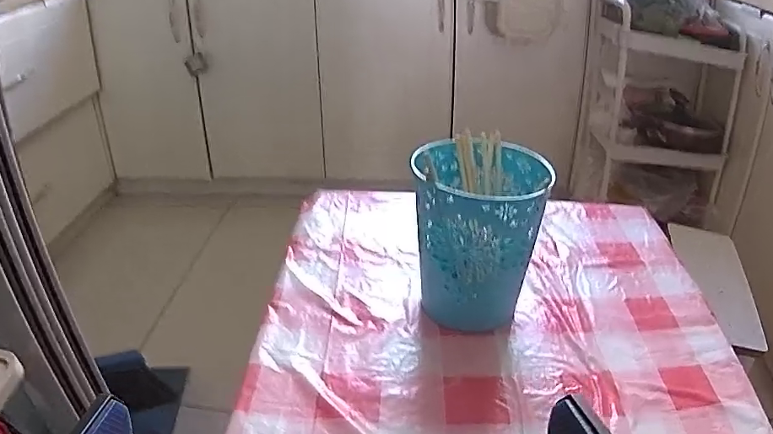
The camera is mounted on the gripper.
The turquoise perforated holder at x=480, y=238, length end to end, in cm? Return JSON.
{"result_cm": 20.2}
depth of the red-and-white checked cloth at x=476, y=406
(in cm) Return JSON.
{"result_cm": 44.0}
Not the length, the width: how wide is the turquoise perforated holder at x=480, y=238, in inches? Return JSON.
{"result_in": 4.6}
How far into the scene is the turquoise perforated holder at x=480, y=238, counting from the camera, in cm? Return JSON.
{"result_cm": 45.4}
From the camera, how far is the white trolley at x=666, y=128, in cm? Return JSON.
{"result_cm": 112.3}
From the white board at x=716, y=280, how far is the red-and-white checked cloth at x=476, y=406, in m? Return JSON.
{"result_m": 0.702}
